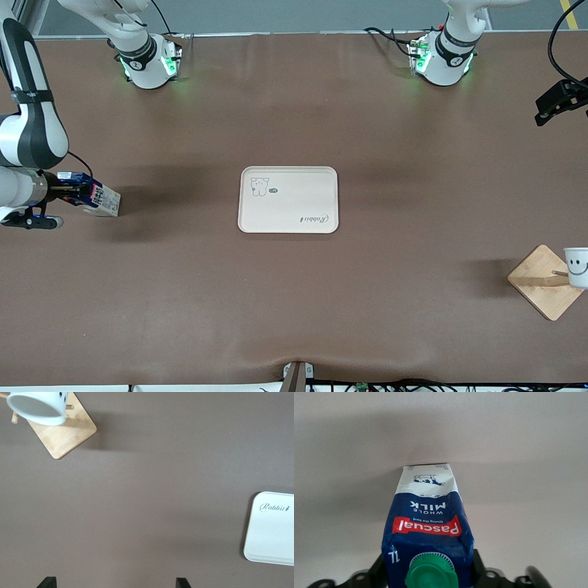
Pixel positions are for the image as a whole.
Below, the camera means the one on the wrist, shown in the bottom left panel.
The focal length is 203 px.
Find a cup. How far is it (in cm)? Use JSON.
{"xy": [39, 402], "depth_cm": 33.9}
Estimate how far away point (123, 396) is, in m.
0.590
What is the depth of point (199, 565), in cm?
65.3
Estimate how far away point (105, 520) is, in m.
0.644
